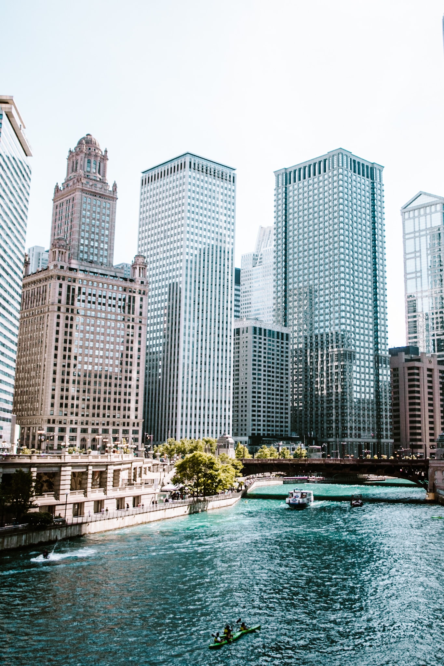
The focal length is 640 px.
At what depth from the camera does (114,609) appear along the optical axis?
59.6m

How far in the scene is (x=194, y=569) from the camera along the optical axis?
76.8m

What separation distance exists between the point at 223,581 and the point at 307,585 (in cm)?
929

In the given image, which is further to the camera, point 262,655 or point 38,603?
point 38,603

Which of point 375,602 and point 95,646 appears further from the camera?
point 375,602

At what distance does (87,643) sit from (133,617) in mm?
6970

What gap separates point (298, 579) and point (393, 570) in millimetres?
13492

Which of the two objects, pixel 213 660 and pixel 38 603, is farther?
pixel 38 603

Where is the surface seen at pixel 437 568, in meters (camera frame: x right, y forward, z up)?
(26.63, 79.81, -29.15)

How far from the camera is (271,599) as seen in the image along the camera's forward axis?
64.9 meters

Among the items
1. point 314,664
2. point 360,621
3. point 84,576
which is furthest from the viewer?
point 84,576

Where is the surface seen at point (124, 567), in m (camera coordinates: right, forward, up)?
(-11.37, 75.31, -27.40)

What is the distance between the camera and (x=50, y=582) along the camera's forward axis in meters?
67.5

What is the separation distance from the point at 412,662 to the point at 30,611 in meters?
33.0

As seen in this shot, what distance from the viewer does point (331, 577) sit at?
2955 inches

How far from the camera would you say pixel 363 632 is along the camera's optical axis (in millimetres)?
55406

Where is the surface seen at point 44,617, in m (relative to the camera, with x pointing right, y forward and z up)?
(-15.61, 56.62, -25.00)

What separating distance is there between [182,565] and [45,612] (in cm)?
2392

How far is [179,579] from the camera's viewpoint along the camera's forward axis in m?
71.1

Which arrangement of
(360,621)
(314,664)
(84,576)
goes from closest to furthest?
(314,664) < (360,621) < (84,576)

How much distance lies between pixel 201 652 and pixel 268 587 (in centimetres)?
2092

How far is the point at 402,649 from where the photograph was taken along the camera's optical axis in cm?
5200

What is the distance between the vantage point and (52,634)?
52.7m
